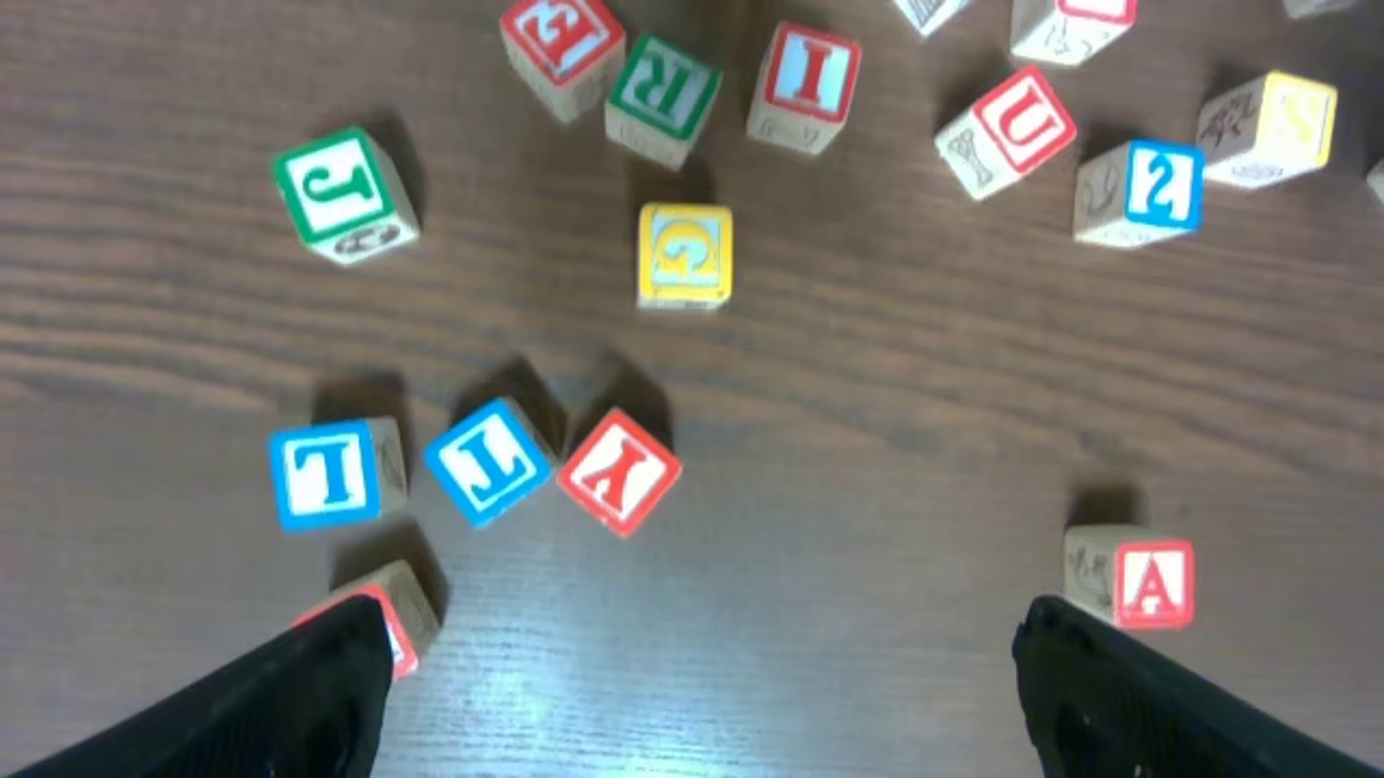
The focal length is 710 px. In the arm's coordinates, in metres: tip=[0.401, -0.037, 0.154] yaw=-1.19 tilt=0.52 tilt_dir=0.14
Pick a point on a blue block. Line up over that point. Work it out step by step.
Blue block: at (487, 461)
Spot straight below the gripper: (636, 512)
Gap right in the picture ≈ -0.048 m
Gap up in the picture ≈ 0.016 m
Picture right, in the arm's axes = (cos(yaw), sin(yaw)) = (cos(-1.19), sin(-1.19)) = (0.372, -0.928)
Picture up, in the arm's axes = (-sin(yaw), cos(yaw)) = (0.928, 0.372)
Move = gap right · picture right + gap up · picture up = -0.048 · (0.372, -0.928) + 0.016 · (0.928, 0.372) = (-0.003, 0.050) m
Goal = tip + move = (0.401, -0.037) + (-0.003, 0.050) = (0.398, 0.013) m
Length of the move = √((-0.003)² + 0.050²) = 0.050 m
Already lined up (within 0.02 m)? 0.050 ≥ 0.02, so no
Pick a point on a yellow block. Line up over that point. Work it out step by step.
Yellow block: at (684, 230)
Spot straight below the gripper: (636, 512)
Gap right in the picture ≈ 0.014 m
Gap up in the picture ≈ 0.091 m
Picture right, in the arm's axes = (cos(yaw), sin(yaw)) = (cos(-1.19), sin(-1.19)) = (0.372, -0.928)
Picture up, in the arm's axes = (-sin(yaw), cos(yaw)) = (0.928, 0.372)
Move = gap right · picture right + gap up · picture up = 0.014 · (0.372, -0.928) + 0.091 · (0.928, 0.372) = (0.090, 0.021) m
Goal = tip + move = (0.401, -0.037) + (0.090, 0.021) = (0.491, -0.016) m
Length of the move = √(0.090² + 0.021²) = 0.092 m
Already lined up (within 0.02 m)? 0.092 ≥ 0.02, so no
